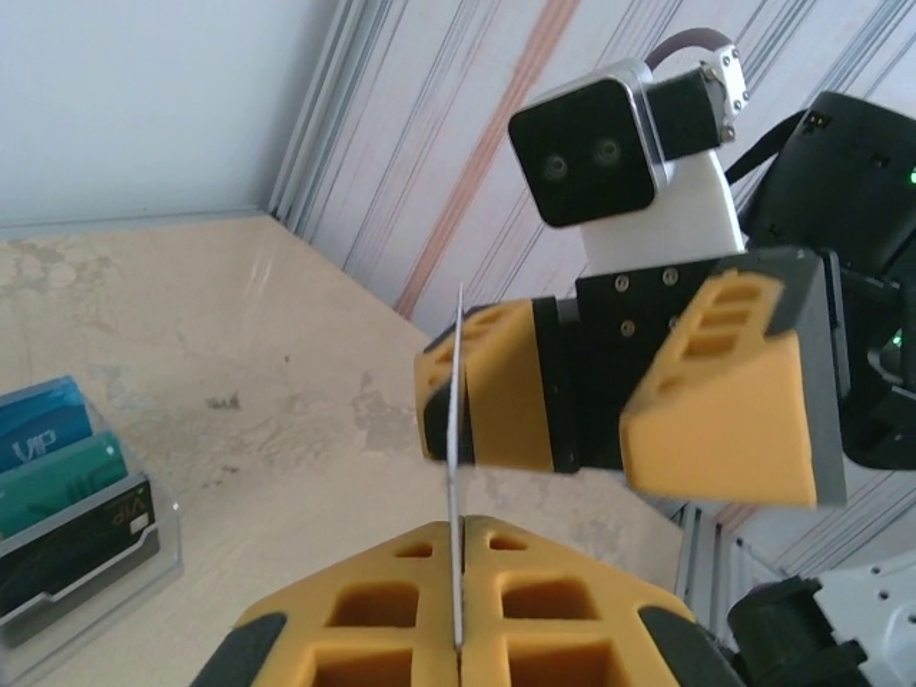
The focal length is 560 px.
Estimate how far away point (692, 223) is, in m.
0.170
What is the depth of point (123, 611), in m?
0.321
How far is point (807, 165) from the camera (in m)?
0.207
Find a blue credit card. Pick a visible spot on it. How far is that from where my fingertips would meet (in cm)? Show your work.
Where the fingertips would meet: at (457, 543), depth ≈ 9.4 cm
Blue credit card: at (43, 415), depth ≈ 32.0 cm
Ahead = object depth − fingertip depth = 32.0 − 9.4 = 22.6 cm
Right of the fingertips ≈ -23.8 cm
Down from the fingertips ≈ 1.0 cm
Straight-line distance = √(ahead² + right² + down²) = √(22.6² + (-23.8)² + 1.0²) = 32.8 cm
